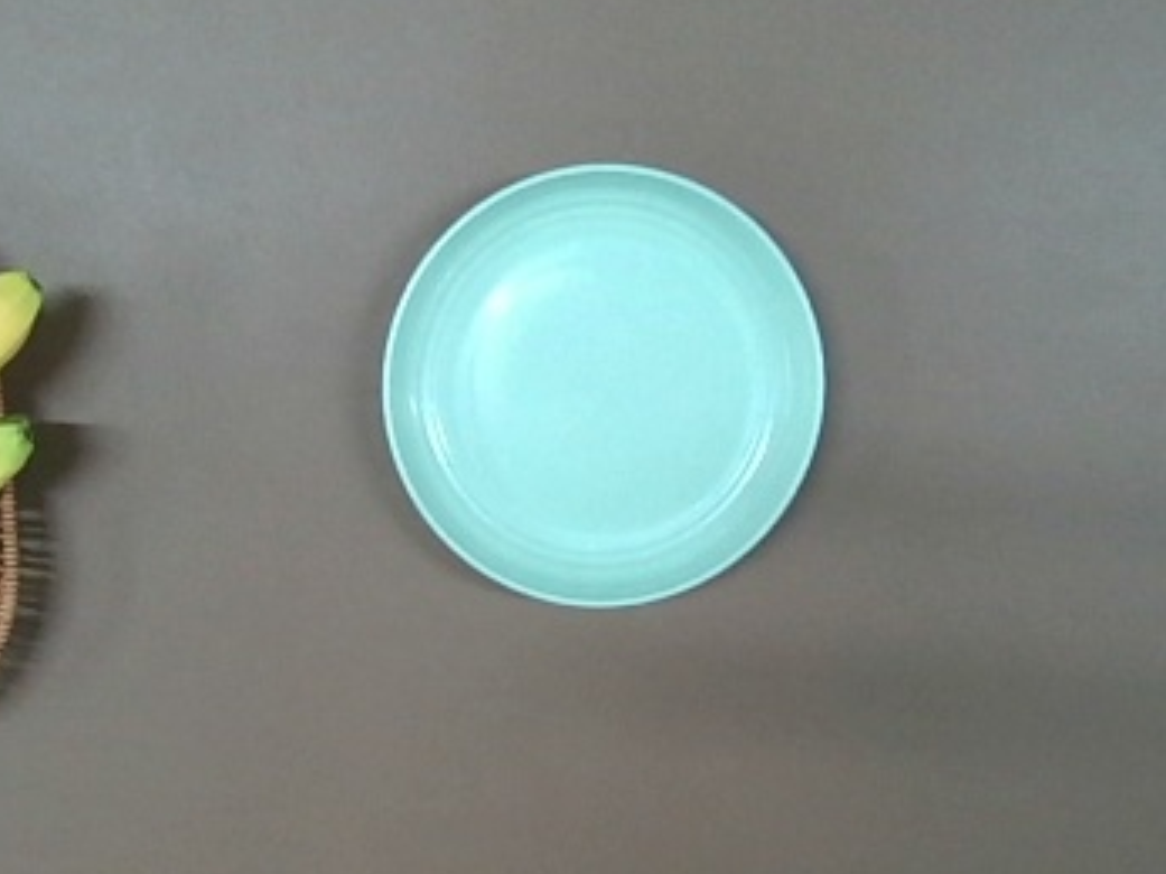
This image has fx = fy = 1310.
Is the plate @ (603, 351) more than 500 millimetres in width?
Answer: no
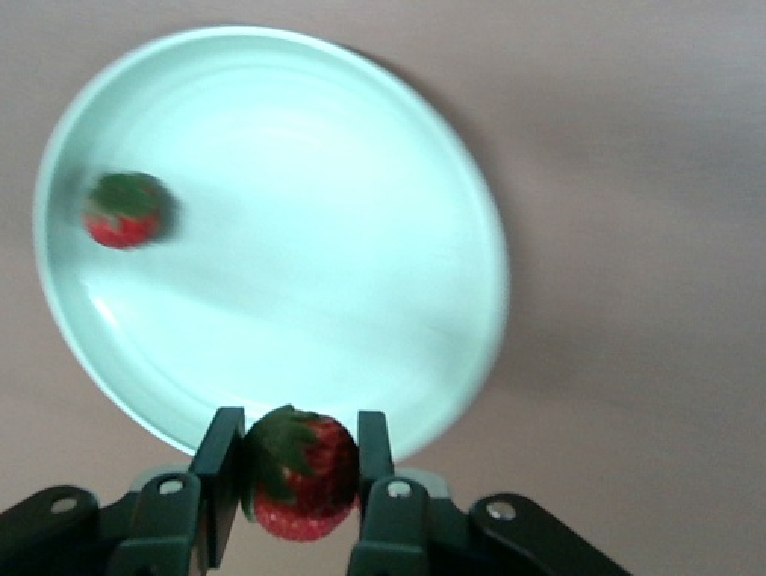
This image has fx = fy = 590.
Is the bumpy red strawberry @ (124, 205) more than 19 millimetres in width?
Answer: yes
